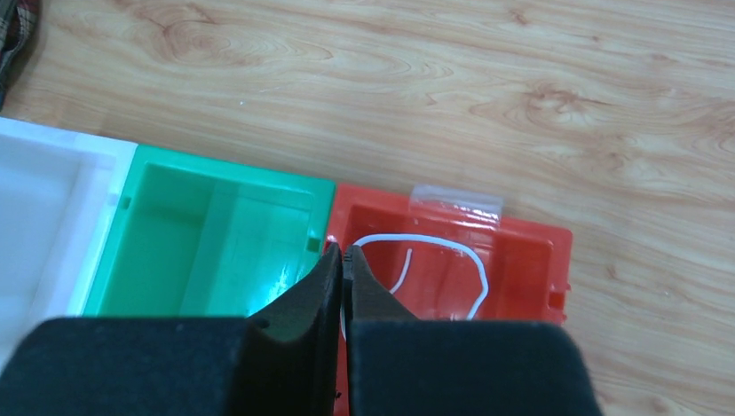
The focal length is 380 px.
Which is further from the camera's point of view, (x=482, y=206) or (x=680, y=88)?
(x=680, y=88)

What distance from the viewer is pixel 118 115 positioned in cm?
31.3

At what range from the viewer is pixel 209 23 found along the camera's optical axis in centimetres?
31.7

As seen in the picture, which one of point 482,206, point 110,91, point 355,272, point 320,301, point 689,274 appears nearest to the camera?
point 320,301

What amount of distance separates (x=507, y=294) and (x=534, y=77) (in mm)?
159

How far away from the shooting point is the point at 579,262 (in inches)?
10.09

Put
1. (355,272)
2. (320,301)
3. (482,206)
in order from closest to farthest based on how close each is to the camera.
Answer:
(320,301) → (355,272) → (482,206)

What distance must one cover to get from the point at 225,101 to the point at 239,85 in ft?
0.055

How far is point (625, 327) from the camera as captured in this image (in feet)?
0.809

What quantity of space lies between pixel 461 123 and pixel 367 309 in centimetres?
22.4

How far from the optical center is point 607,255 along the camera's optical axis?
255 millimetres

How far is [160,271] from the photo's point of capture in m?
0.262

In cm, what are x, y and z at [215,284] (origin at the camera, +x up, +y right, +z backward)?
(-5.6, -11.2, -27.7)

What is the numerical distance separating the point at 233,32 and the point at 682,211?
14.11 inches

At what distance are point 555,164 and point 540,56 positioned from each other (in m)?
0.083

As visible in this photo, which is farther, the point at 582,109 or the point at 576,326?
the point at 582,109

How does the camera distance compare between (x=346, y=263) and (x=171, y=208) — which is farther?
(x=171, y=208)

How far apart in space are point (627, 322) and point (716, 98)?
16.7 centimetres

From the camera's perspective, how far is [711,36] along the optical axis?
0.271m

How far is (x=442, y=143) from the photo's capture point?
0.279 metres

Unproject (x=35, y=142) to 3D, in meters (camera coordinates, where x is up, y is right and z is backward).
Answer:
(0.040, -0.203, -0.227)

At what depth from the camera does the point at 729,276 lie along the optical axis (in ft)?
0.805

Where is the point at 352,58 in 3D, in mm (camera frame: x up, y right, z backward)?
(118, -12, -298)
